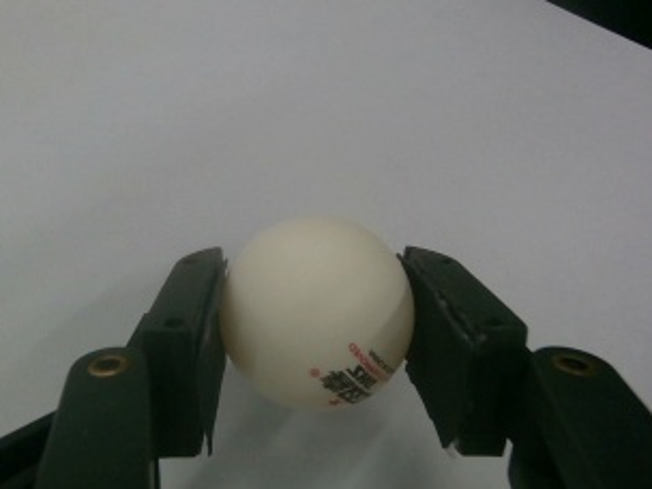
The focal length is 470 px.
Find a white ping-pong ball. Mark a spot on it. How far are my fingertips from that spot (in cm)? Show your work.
Where the fingertips would meet: at (308, 288), depth ≈ 11.4 cm
White ping-pong ball: at (314, 312), depth ≈ 7.0 cm
Ahead = object depth - fingertip depth = 7.0 - 11.4 = -4.4 cm
Right of the fingertips ≈ -0.3 cm
Down from the fingertips ≈ 0.1 cm
Distance = sqrt(ahead^2 + right^2 + down^2) = sqrt((-4.4)^2 + (-0.3)^2 + 0.1^2) = 4.4 cm
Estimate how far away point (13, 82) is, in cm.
17.9
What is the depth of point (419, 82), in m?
0.212
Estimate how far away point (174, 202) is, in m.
0.155
